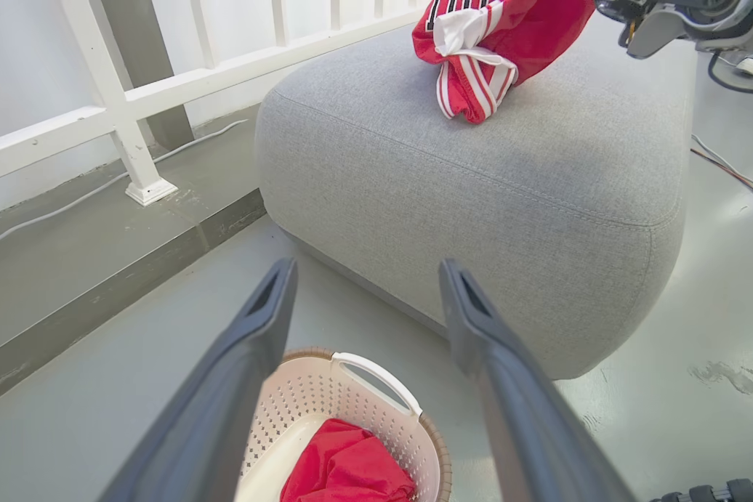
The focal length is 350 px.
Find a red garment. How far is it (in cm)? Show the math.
Position in the image: (348, 485)
Opposite edges: (293, 470), (403, 470)
Apparent size = 403 - 293 = 110 px
Physical size: about 12.6 cm
Distance = focal length * physical size / apparent size = 350 * 12.6 / 110 = 40.1 cm
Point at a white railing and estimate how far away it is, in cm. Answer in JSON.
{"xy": [57, 139], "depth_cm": 52.3}
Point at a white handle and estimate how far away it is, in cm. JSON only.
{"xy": [348, 358], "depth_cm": 38.0}
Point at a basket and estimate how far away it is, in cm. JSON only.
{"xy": [313, 391], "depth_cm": 44.3}
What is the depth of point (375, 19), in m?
1.014
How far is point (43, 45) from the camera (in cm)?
64.3
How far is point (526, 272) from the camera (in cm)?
35.2
